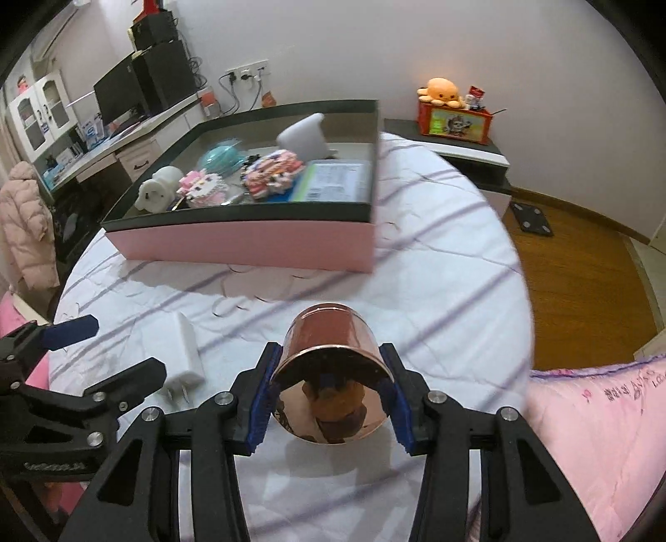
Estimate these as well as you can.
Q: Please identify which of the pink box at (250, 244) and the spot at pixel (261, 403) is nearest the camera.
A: spot at pixel (261, 403)
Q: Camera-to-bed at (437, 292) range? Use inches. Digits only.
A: 6.4
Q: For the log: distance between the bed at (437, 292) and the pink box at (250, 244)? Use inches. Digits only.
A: 5.3
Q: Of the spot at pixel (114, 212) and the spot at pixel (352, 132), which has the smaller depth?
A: spot at pixel (114, 212)
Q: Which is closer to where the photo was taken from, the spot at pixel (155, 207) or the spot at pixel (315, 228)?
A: spot at pixel (315, 228)
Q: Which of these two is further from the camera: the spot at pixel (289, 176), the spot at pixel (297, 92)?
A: spot at pixel (297, 92)
